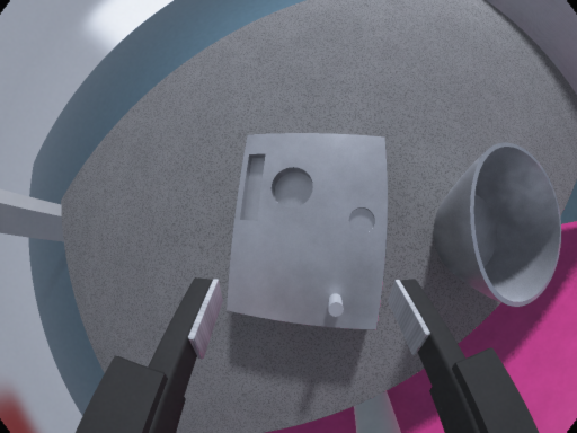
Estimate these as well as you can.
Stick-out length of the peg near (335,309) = 3.2 centimeters
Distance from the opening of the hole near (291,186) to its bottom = 1.2 centimeters
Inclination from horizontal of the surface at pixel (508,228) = 76°
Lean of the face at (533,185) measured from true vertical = 7°
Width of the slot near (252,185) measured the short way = 1.7 centimeters
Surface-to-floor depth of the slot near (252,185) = 0.8 centimeters
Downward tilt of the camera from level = 76°
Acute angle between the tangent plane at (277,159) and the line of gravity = 90°
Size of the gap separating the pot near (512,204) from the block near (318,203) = 5.3 centimeters
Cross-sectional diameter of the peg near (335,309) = 1.1 centimeters
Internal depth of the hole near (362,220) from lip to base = 0.3 centimeters
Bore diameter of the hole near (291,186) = 3.8 centimeters
